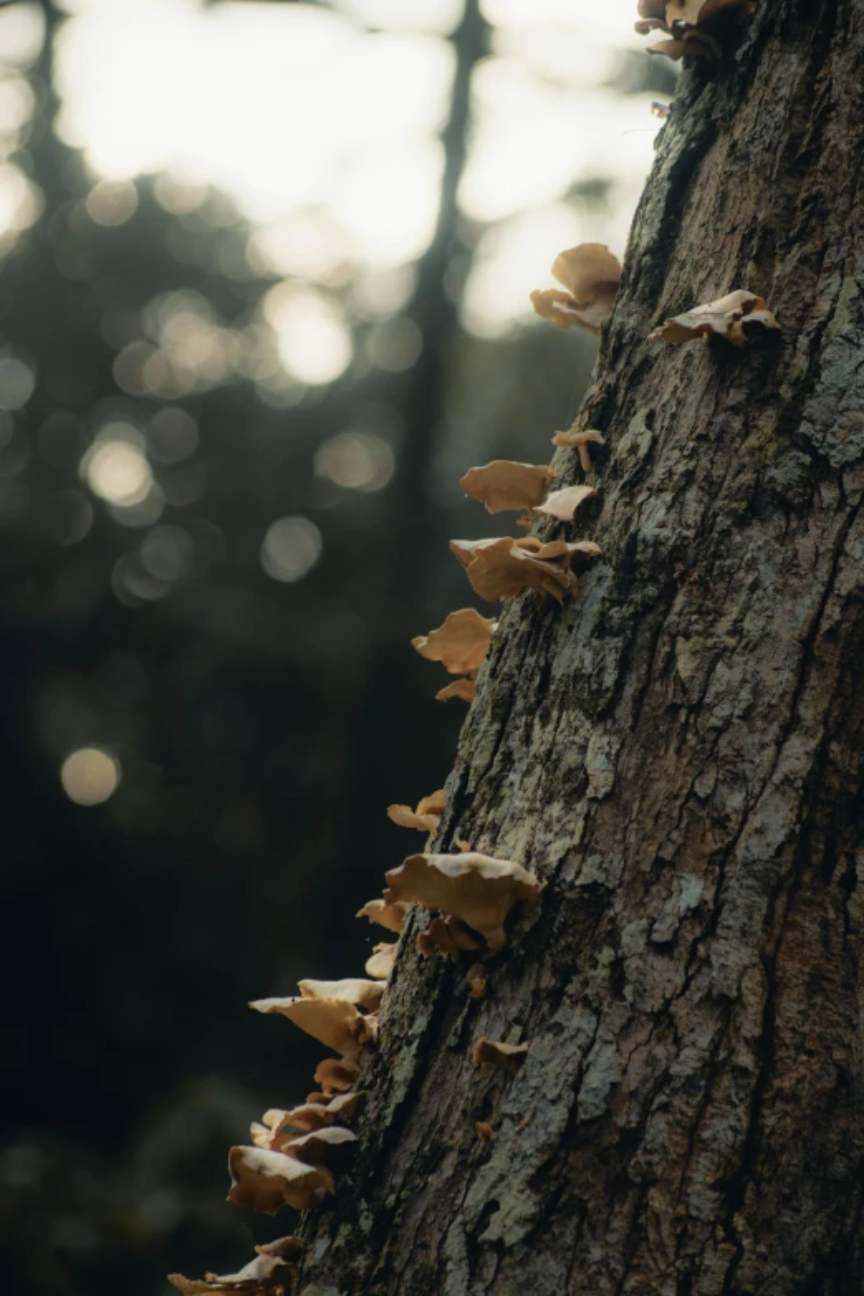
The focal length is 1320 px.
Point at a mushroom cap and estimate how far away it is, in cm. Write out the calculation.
Pixel: (465, 889)
Edges: (386, 874), (537, 901)
Span in the image = √((537 - 386)² + (901 - 874)²) = 153 px
True span ≈ 6.0 cm
Depth = focal length · true span / span in the image = 1320 · 6.0 / 153 = 51.8 cm
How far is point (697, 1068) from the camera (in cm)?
50.2
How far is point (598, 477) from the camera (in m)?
0.555
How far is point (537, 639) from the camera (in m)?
0.551
